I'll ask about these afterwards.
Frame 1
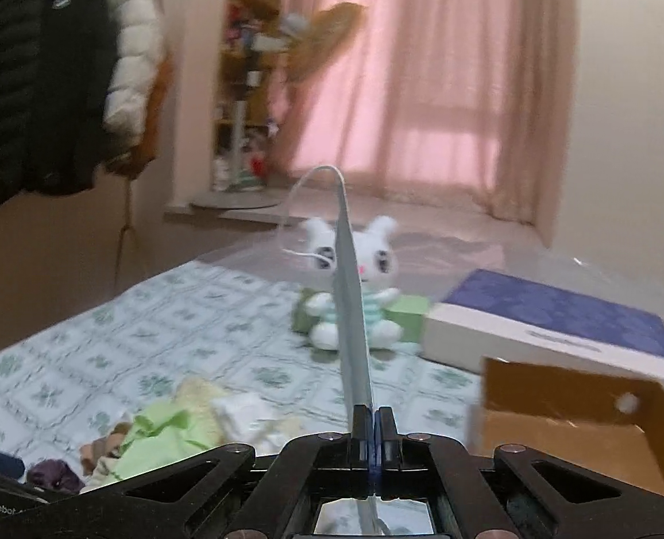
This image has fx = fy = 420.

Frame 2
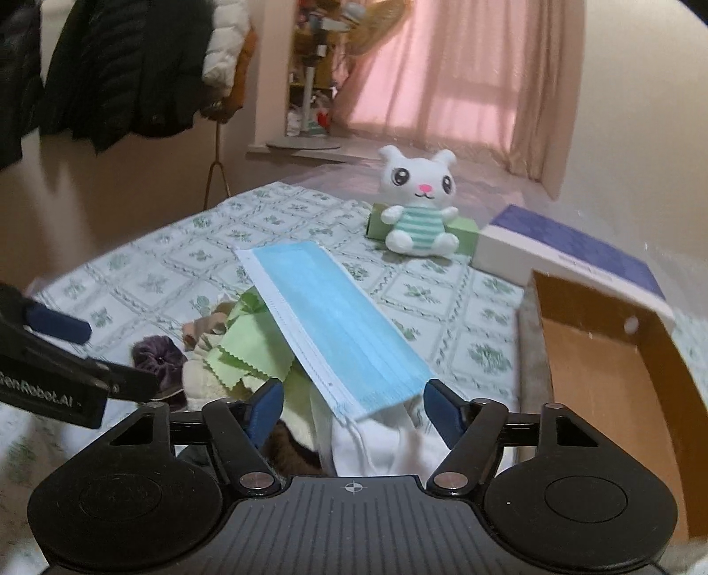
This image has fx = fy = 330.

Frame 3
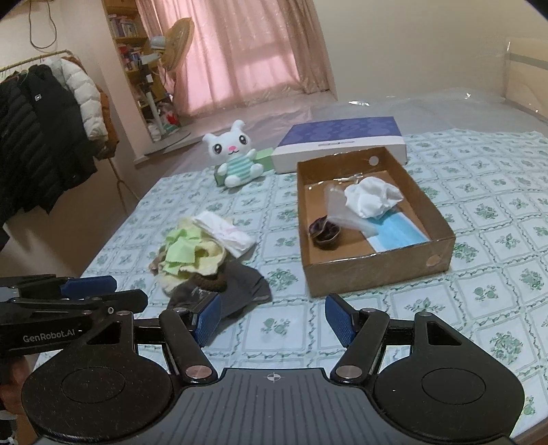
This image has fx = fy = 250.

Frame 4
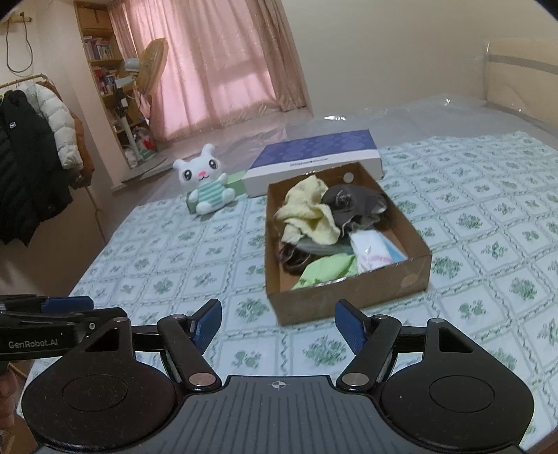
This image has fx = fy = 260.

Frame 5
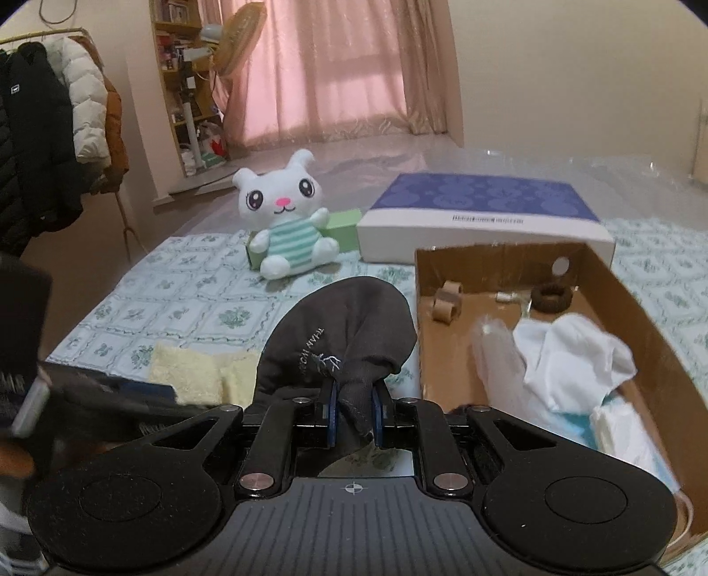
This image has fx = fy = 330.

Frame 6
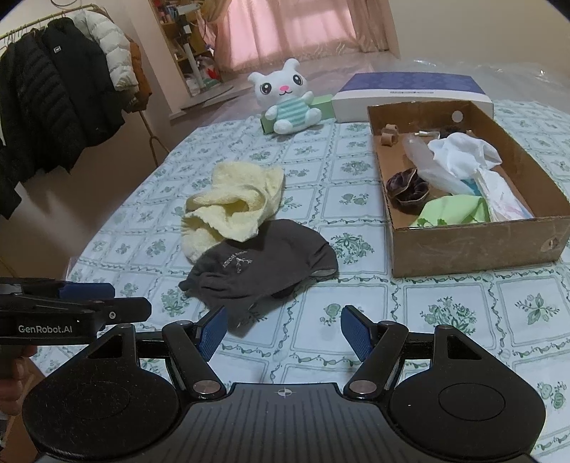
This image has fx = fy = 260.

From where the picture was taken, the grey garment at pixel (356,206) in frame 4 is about 0.40 meters away.
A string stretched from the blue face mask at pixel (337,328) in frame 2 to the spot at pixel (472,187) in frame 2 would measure 0.95 meters.
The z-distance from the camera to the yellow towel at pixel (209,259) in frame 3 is 0.43 meters.
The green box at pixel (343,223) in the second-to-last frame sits 0.50 meters from the camera.
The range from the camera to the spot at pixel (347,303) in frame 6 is 0.24 meters.
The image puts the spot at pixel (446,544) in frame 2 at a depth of 0.04 meters.
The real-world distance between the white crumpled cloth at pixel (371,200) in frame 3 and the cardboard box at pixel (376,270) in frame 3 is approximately 0.17 meters.
